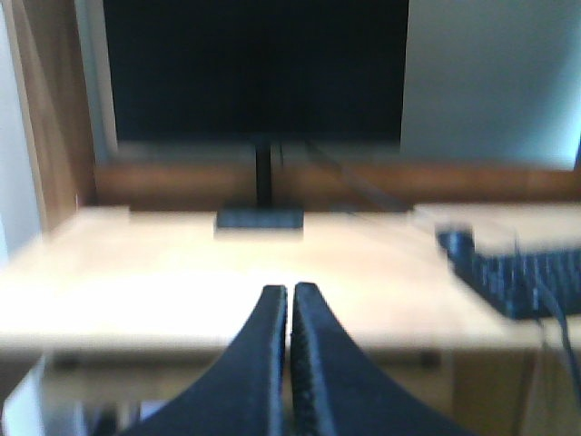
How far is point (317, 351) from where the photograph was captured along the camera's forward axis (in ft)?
0.274

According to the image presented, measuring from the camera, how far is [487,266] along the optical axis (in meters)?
0.630

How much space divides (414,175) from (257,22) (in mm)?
477

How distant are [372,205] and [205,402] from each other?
936 millimetres

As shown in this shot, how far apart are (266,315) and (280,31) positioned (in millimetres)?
766

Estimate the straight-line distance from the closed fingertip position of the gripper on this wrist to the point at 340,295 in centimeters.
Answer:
50.8

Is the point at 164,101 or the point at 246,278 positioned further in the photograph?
the point at 164,101

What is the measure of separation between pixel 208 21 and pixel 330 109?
0.861 ft

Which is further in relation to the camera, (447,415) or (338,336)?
(447,415)

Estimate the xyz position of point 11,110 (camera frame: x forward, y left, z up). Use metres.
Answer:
(0.783, 0.486, 0.158)

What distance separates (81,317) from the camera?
56.3cm

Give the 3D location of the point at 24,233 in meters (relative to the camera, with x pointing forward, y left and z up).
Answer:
(0.847, 0.500, -0.060)

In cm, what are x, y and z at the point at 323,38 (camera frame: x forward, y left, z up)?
(79.4, -5.5, 28.7)

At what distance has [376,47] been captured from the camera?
2.613 feet

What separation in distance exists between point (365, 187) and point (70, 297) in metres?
0.636

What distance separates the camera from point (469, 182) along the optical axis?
1.020 m

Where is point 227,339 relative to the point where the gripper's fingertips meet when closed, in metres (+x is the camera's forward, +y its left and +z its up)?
(0.412, 0.077, -0.132)

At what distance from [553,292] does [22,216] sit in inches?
34.50

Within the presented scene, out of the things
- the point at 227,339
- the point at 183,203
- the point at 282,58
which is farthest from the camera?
the point at 183,203

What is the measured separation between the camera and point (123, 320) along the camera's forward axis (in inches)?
21.97

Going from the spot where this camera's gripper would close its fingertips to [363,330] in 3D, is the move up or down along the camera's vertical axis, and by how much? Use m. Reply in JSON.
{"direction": "down", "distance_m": 0.124}

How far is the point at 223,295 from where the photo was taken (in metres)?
0.613

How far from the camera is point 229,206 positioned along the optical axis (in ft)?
3.126

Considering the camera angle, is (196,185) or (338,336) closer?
(338,336)

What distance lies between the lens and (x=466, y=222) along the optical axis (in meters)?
0.887

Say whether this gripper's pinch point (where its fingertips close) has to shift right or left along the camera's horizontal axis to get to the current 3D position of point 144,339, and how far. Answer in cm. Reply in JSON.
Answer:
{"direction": "left", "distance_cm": 17.5}

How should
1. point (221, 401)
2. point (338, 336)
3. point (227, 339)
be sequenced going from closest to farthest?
point (221, 401)
point (338, 336)
point (227, 339)
